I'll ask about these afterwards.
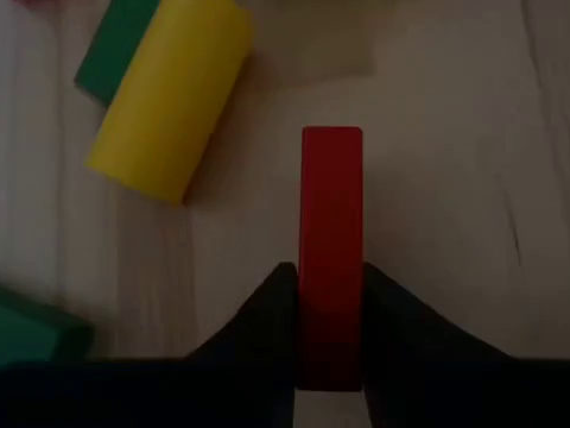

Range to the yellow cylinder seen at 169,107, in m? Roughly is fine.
0.11 metres
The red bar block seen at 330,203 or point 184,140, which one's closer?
the red bar block seen at 330,203
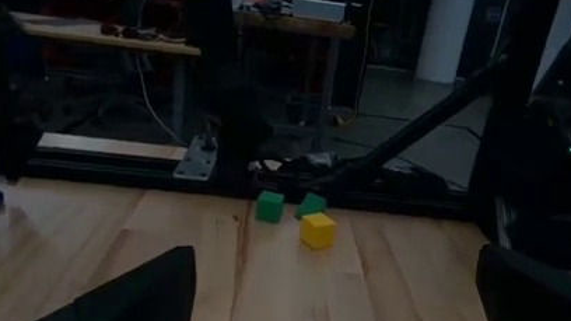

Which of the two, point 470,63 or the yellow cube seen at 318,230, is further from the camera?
point 470,63
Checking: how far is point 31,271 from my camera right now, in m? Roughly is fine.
0.44 metres
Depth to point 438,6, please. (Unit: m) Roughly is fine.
5.12 metres
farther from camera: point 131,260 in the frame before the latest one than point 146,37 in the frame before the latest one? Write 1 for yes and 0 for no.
1
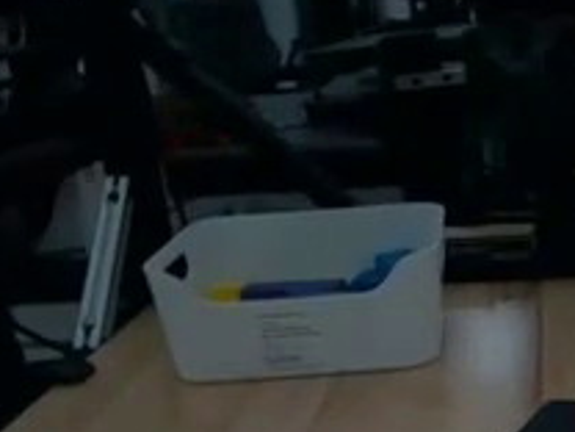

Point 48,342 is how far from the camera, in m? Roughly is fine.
0.73 metres
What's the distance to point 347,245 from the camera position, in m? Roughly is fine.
0.70 metres
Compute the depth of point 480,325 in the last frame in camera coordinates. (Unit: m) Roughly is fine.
0.65 metres
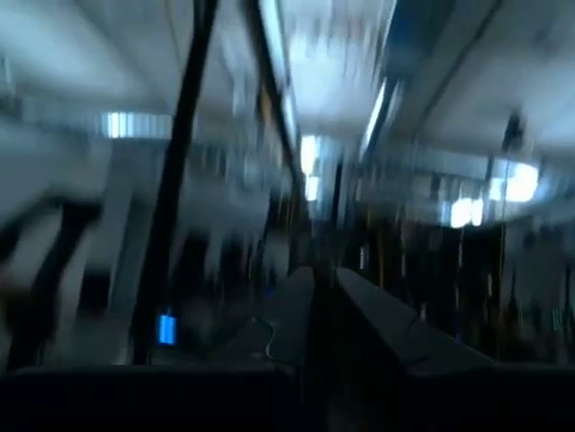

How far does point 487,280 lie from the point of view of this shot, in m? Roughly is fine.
4.79 metres
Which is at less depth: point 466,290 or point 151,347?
point 151,347
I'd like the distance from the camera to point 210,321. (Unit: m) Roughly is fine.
1.32 metres
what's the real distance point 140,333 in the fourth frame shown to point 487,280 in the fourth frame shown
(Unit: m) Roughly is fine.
4.92 metres
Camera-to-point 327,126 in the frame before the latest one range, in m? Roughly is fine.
1.19 metres
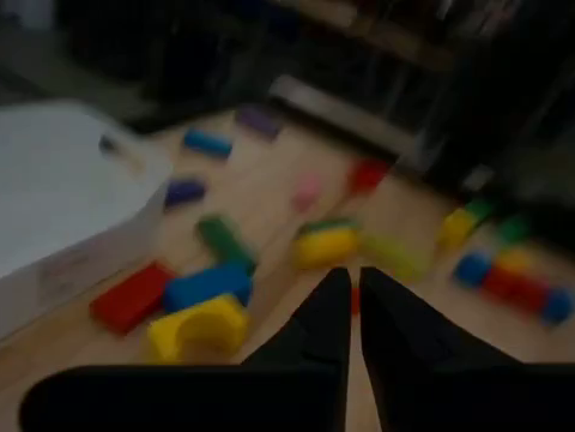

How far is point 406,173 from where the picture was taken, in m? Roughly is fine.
0.62 metres
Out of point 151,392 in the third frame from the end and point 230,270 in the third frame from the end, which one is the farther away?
point 230,270 in the third frame from the end
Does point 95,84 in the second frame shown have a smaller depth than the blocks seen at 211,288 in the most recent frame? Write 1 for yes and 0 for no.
0
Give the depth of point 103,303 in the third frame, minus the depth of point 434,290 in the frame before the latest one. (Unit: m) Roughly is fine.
-4.05 metres
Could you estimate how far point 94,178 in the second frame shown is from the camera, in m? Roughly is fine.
0.64 metres
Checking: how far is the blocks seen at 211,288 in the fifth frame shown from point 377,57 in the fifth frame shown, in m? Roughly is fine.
3.16 metres
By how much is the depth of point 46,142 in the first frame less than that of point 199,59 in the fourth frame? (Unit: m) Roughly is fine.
0.69 metres
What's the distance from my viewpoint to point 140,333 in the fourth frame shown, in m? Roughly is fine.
0.75 metres
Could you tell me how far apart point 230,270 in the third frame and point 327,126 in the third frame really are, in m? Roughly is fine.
0.50 metres
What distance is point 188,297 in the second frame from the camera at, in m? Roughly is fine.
0.10 metres
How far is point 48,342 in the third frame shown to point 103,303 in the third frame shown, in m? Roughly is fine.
0.05 metres
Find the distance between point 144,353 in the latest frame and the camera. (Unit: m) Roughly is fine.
0.28 metres
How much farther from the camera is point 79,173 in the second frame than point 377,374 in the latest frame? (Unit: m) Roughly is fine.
0.56 metres
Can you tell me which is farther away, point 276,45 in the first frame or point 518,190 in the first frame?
point 276,45 in the first frame
